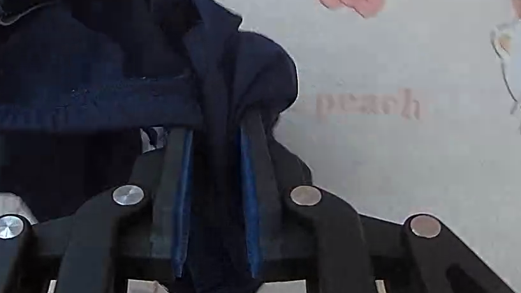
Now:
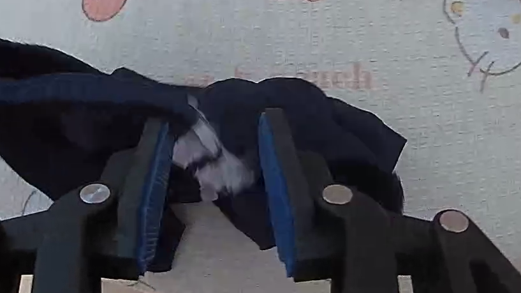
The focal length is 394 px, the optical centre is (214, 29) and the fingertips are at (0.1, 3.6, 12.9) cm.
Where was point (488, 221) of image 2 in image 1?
[512, 260]
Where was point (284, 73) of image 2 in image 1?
[331, 92]
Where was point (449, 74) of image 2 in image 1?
[494, 110]
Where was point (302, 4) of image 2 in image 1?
[352, 17]
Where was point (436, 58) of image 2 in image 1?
[482, 92]
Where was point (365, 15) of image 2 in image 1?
[415, 37]
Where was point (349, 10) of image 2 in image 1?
[400, 30]
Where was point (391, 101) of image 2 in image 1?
[437, 133]
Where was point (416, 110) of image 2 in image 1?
[460, 144]
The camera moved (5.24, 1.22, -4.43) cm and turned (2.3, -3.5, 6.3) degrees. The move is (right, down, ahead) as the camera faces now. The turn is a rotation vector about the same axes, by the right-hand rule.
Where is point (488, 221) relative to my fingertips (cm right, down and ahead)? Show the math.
In image 1: (512, 260)
Lens distortion: too large to triangulate
Depth by eye ≈ 22.0 cm
Right of the camera ≈ 21.0 cm
Down from the camera ≈ 14.7 cm
From the fingertips = (right, down, depth) - fingertips = (21.0, 14.7, 22.0) - (0.1, 3.6, 12.9) = (20.9, 11.1, 9.1) cm
Between the fingers? no
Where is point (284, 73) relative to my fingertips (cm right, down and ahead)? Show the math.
In image 1: (331, 92)
Lens distortion: small
With the camera's turn undone = (331, 92) rotated by (-2.3, 3.5, -6.3) degrees = (366, 95)
Disparity in x = 366 - 284 = 82 px
Pixels from centre = 366 - 214 = 152 px
Depth = (focal length * move right - pixels from centre * move ahead) / disparity = (394 * 5.24 - 152 * (-4.43)) / 82 = (2064.56 - (-673.36)) / 82 = 2737.92 / 82 = 33.4 cm
Right of the camera = (x - centre x) * depth / focal length = (284 - 214) * 33.4 / 394 = 5.9 cm
Down from the camera = (y - centre y) * depth / focal length = (73 - 29) * 33.4 / 394 = 3.7 cm
From the fingertips = (right, down, depth) - fingertips = (5.9, 3.7, 33.4) - (0.1, 3.6, 12.9) = (5.8, 0.1, 20.5) cm
Between the fingers? no
